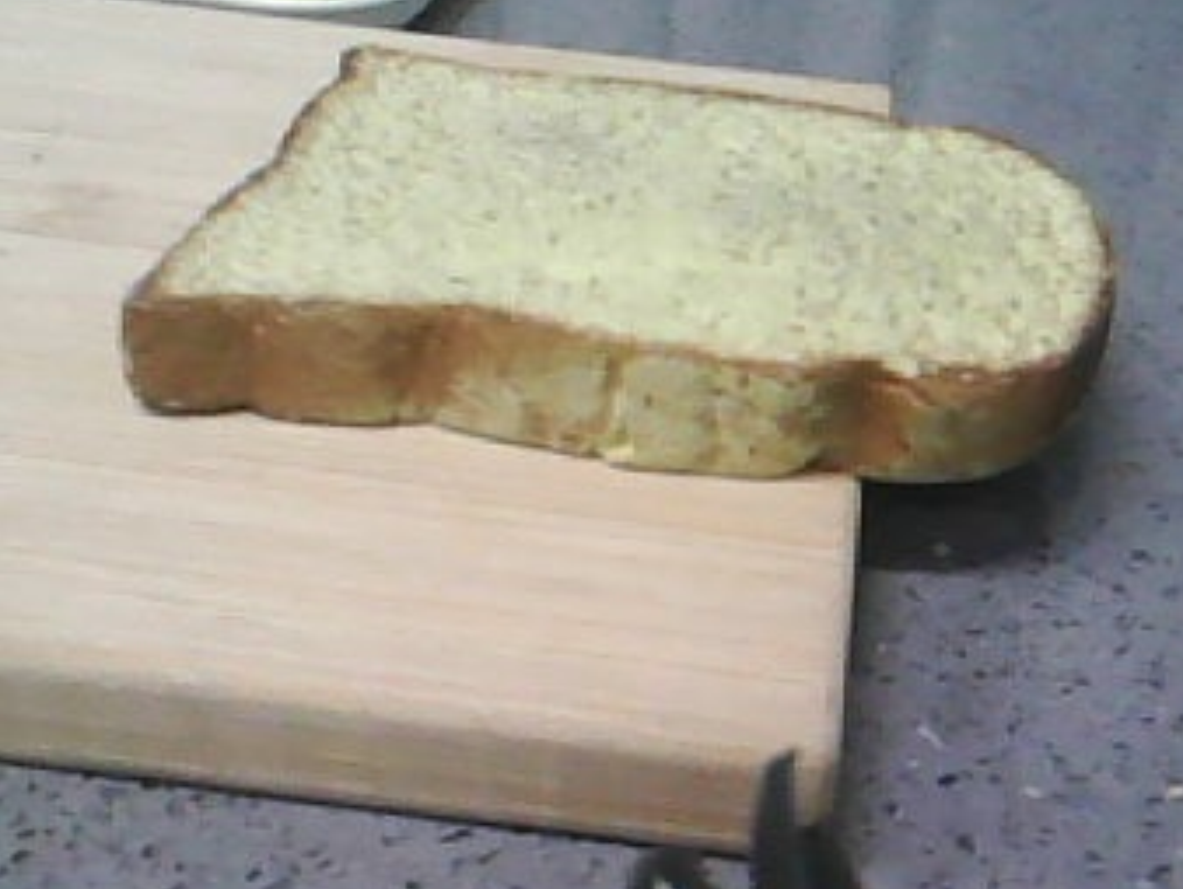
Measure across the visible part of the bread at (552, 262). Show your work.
Actual size ~ 14.0 cm
Edge pixels: (202, 221), (1102, 327)
Size in the image = sqrt((1102 - 202)**2 + (327 - 221)**2) = 906 px
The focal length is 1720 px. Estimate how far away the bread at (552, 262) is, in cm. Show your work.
Depth = focal length * actual size / size in the image = 1720 * 14.0 / 906 = 26.6 cm
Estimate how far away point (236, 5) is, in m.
0.423
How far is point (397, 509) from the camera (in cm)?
23.9
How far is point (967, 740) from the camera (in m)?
0.231
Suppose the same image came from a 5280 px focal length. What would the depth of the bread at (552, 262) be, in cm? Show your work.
Depth = focal length * actual size / size in the image = 5280 * 14.0 / 906 = 81.6 cm
